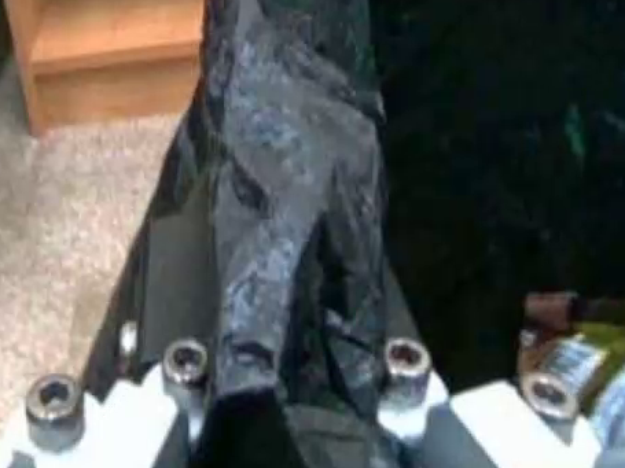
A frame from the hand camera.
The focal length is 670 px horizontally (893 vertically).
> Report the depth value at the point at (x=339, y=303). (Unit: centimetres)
9.9
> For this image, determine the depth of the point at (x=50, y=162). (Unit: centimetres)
65.5
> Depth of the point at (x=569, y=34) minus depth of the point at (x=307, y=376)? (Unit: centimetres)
11.5
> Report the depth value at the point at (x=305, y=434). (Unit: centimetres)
8.5
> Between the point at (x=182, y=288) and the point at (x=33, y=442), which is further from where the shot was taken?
point at (x=182, y=288)
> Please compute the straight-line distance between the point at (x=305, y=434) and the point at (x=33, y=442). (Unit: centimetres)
3.5
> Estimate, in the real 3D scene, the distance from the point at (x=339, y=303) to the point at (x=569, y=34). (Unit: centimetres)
13.8
